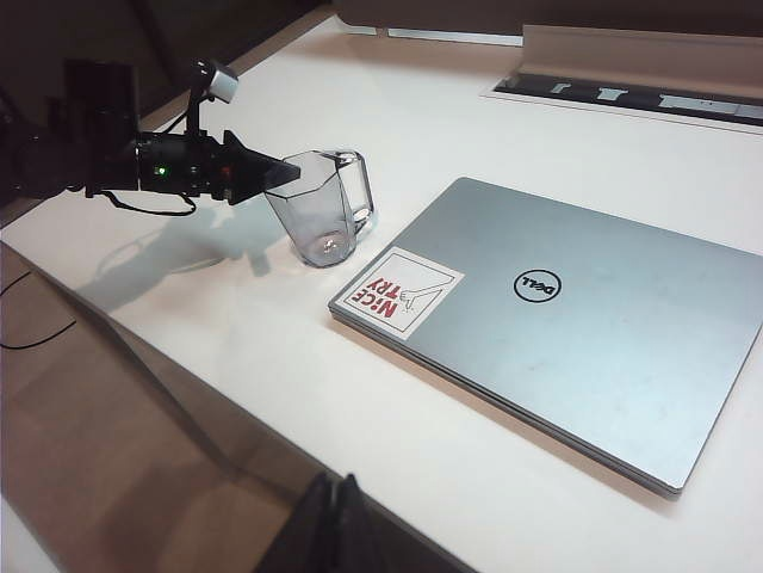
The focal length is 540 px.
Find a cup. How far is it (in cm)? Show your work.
Pixel: (314, 208)
Opposite edges: (309, 152), (332, 264)
Apparent size = √((332 - 309)² + (264 - 152)²) = 114 px
Real size ≈ 12.0 cm
Distance = focal length · real size / apparent size = 540 · 12.0 / 114 = 56.8 cm
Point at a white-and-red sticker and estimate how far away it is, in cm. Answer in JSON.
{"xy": [403, 287], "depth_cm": 51.4}
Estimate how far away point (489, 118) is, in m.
0.735
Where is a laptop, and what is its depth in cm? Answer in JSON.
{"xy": [608, 328], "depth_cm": 43.2}
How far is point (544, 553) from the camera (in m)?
0.346
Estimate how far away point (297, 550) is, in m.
0.078
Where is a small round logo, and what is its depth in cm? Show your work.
Pixel: (537, 285)
Opposite edges: (514, 286), (560, 286)
Apparent size = 560 - 514 = 46 px
Real size ≈ 3.9 cm
Distance = focal length · real size / apparent size = 540 · 3.9 / 46 = 45.8 cm
